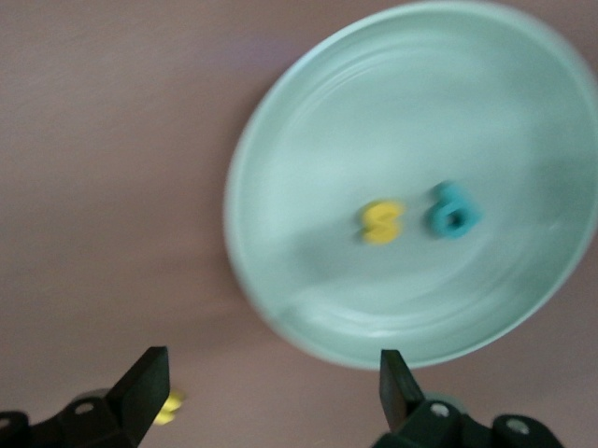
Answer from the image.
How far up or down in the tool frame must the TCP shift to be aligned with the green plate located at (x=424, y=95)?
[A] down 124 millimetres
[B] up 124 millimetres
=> B
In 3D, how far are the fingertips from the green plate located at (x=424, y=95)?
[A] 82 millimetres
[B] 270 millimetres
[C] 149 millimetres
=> C
